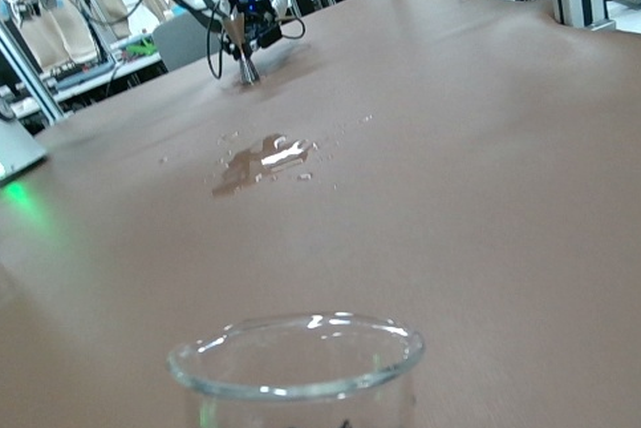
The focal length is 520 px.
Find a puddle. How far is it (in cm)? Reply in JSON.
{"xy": [254, 165], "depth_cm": 58.8}
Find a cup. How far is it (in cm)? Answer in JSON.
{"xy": [300, 399], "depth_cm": 9.3}
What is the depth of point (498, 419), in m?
0.213
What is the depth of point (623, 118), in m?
0.383
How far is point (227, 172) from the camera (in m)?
0.605
